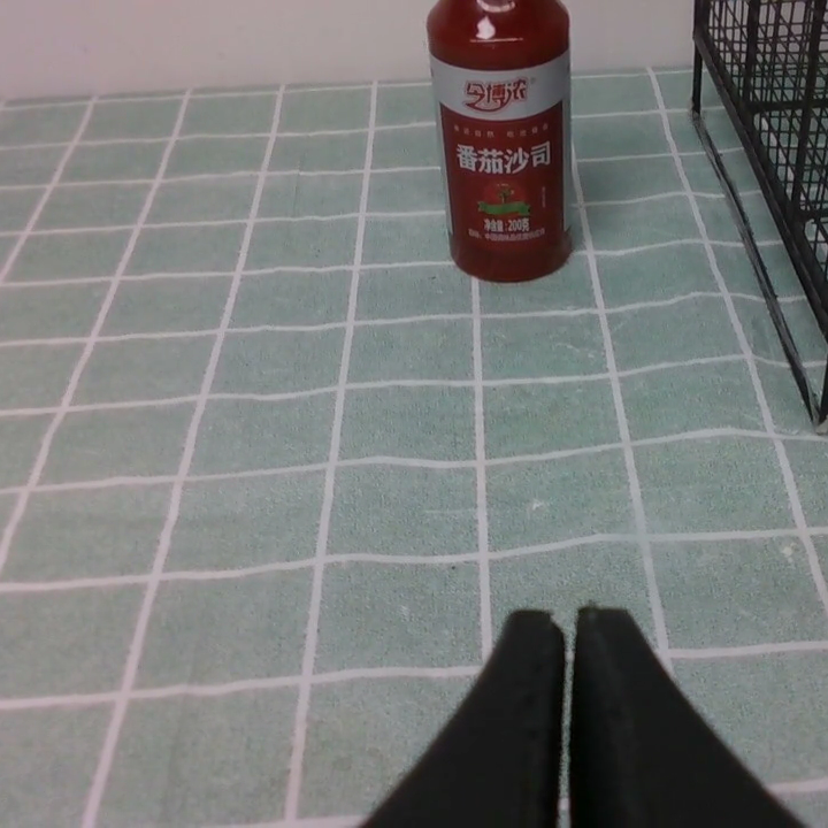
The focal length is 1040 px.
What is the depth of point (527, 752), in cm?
8.4
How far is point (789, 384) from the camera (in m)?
0.358
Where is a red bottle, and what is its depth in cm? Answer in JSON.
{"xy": [498, 150], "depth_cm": 37.2}
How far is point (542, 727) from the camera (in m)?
0.088
